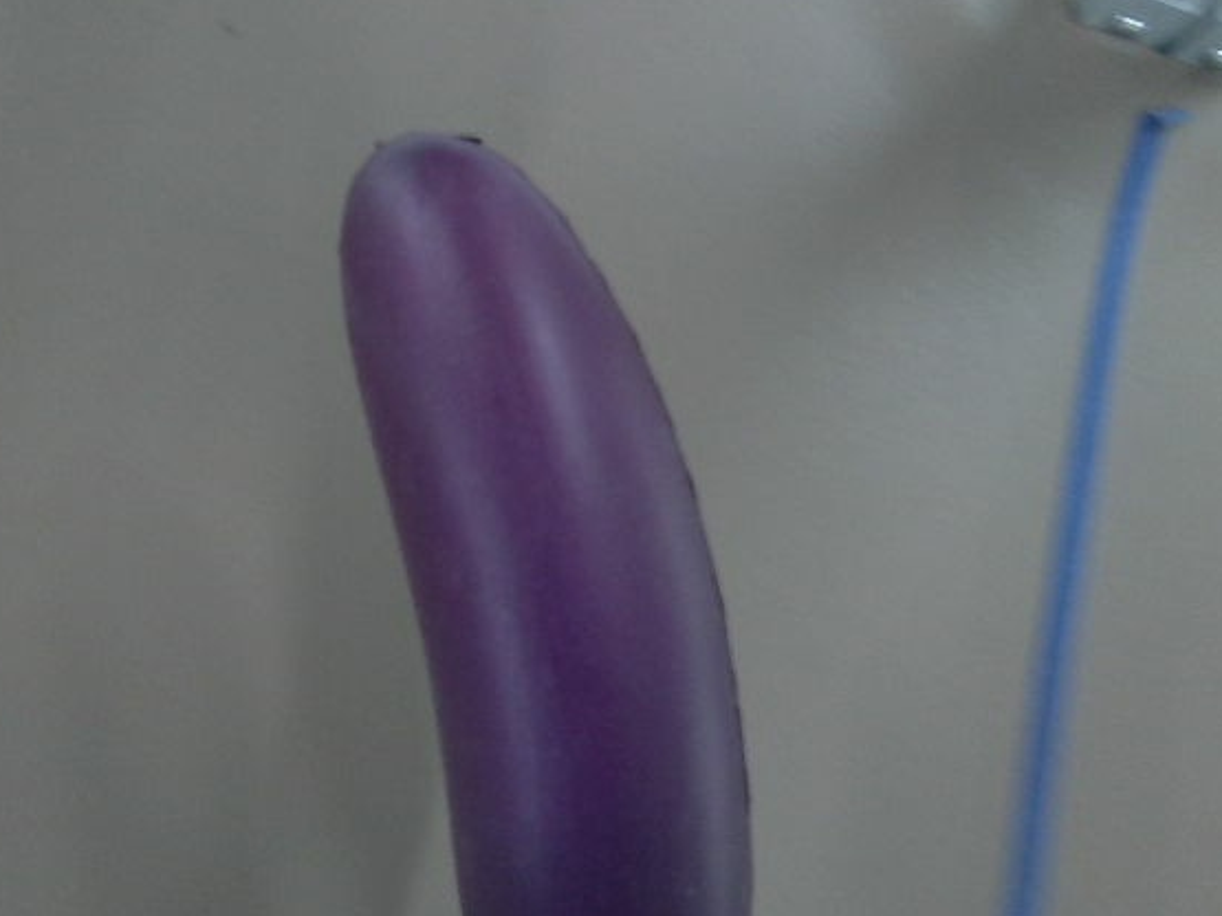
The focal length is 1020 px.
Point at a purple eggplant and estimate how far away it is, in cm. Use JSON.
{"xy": [558, 560], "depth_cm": 11.6}
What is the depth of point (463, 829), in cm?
12.7
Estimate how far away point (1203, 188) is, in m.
0.32
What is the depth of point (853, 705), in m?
0.29
